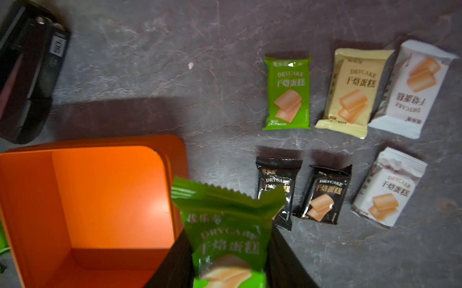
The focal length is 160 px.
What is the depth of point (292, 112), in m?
0.18
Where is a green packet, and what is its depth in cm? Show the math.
Pixel: (287, 72)
Edges: (268, 93), (309, 93)
Span in the image = 309 − 268 = 41 px
Physical span ≈ 4.4 cm
Distance = focal length × physical span ÷ span in the image = 160 × 4.4 ÷ 41 = 17.2 cm
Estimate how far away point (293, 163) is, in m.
0.19
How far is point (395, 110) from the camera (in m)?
0.17
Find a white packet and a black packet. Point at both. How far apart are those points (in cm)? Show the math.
White packet: at (385, 192), depth ≈ 18.6 cm
Black packet: at (324, 195), depth ≈ 18.9 cm
Difference across the image ≈ 6.8 cm
Depth difference = 18.9 − 18.6 = 0.3 cm
Total distance = √(difference across the image² + depth difference²) = √(6.8² + 0.3²) = 6.8 cm
